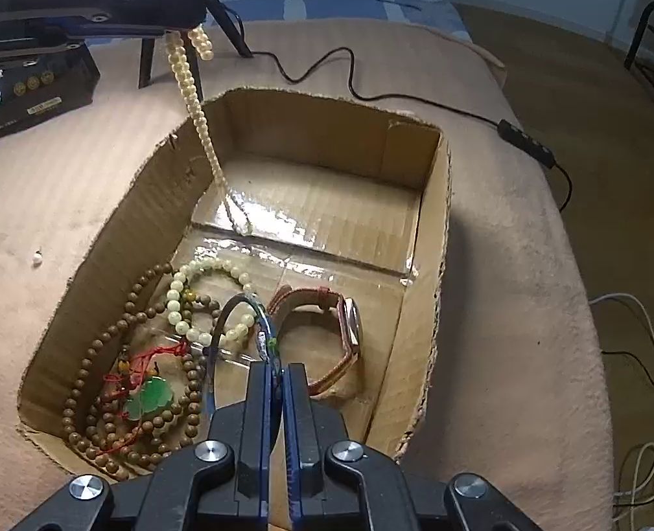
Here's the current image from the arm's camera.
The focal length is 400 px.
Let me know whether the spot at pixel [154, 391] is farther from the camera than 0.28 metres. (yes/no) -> no
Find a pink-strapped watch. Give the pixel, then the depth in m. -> [347, 337], 0.21 metres
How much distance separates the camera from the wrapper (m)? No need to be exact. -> not found
